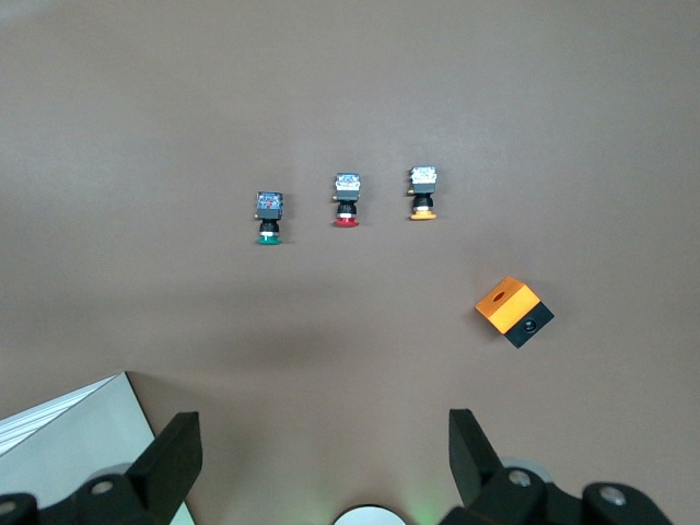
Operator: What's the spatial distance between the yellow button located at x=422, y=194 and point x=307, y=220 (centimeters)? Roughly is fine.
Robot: 18
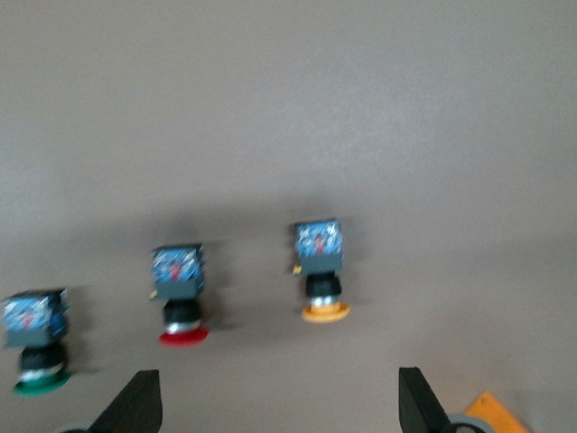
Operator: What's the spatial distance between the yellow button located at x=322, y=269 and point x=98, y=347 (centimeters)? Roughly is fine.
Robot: 21
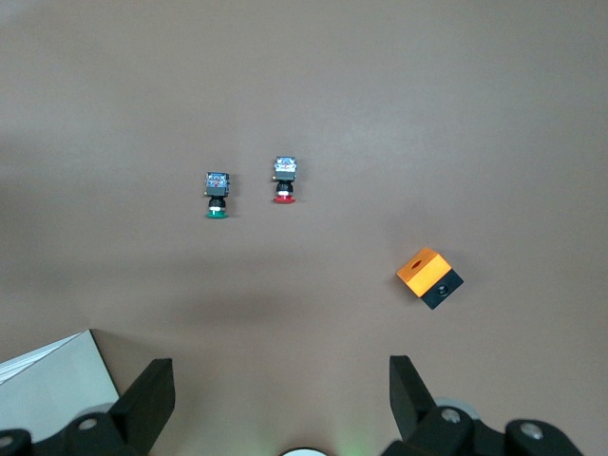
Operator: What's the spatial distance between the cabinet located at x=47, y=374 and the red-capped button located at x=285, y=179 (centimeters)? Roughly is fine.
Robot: 48
